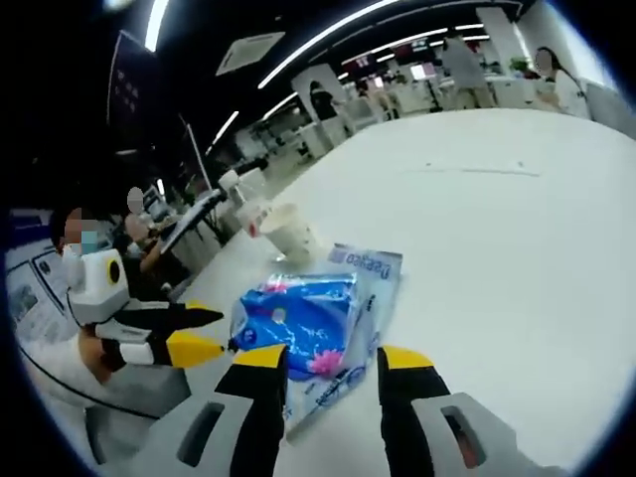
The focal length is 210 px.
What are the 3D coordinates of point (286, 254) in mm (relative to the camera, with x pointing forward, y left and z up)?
(315, 62, -11)

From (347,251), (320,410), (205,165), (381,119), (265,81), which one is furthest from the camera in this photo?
(265,81)

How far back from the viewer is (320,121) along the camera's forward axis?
3.174 meters

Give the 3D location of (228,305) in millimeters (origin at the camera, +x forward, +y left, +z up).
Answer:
(354, 186, -108)

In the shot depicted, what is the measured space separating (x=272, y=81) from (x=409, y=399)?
538.5cm

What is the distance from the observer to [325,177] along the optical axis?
0.619 meters

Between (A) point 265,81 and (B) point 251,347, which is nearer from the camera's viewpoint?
(B) point 251,347

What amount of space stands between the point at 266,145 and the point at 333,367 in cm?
516.8

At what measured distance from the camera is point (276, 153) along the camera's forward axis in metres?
4.560

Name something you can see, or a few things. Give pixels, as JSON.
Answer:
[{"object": "air-conditioning vent", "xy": [248, 48]}]

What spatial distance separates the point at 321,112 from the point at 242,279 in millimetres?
3515

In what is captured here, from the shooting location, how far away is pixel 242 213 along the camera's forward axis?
313mm

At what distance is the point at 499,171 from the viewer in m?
0.260

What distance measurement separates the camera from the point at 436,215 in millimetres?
268

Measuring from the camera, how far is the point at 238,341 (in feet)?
0.659

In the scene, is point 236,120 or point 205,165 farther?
point 236,120

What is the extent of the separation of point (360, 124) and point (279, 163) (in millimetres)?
2458

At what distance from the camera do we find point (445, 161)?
36.4 cm
